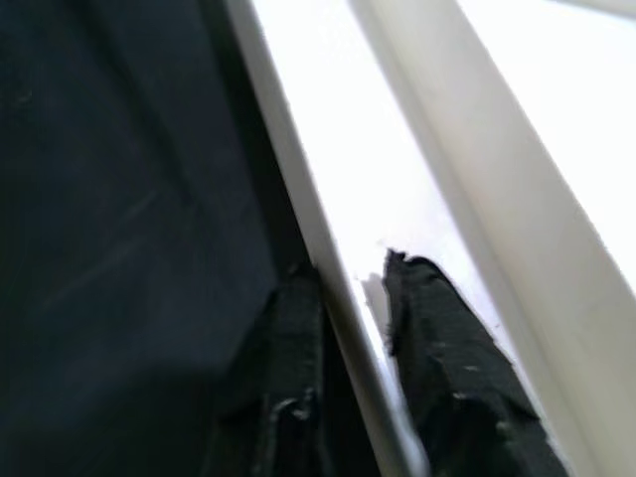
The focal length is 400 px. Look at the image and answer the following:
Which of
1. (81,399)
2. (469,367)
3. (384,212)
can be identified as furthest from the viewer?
(384,212)

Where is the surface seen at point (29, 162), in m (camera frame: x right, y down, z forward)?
(-0.075, -0.019, 0.103)

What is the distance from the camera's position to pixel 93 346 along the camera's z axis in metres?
0.091

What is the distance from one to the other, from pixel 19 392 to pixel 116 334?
2.0 centimetres

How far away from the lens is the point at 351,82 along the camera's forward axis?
0.522ft

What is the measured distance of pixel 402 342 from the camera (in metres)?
0.079

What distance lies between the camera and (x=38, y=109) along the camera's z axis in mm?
108

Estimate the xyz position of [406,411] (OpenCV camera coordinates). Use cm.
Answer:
(1.7, 3.4, 7.7)

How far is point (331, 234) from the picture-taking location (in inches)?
3.80

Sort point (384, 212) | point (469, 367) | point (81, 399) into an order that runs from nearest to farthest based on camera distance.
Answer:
1. point (469, 367)
2. point (81, 399)
3. point (384, 212)

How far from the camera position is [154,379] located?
90 millimetres

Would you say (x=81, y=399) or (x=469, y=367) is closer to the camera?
(x=469, y=367)

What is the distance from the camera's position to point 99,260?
9.7cm

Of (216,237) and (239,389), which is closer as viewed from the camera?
(239,389)

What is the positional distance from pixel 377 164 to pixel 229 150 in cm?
5.7

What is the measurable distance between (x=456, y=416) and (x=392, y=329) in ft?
0.093

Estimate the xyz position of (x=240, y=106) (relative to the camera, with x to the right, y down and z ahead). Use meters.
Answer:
(-0.024, -0.039, 0.121)

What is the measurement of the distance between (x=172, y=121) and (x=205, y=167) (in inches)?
0.67

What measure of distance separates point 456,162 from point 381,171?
0.101 feet

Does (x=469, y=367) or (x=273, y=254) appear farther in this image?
(x=273, y=254)

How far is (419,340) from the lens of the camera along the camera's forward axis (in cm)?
6.9

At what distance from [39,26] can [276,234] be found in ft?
0.309

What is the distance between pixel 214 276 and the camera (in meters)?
0.100
